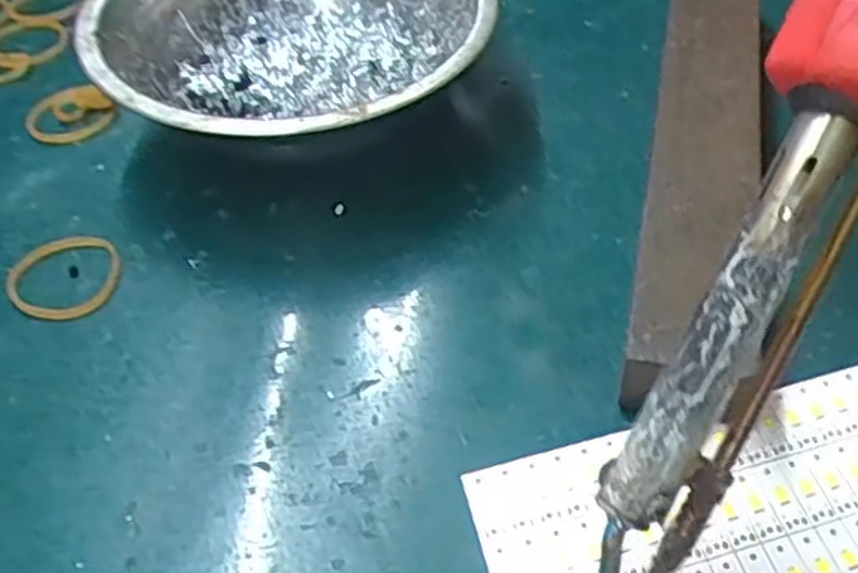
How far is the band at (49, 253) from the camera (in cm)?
24.3
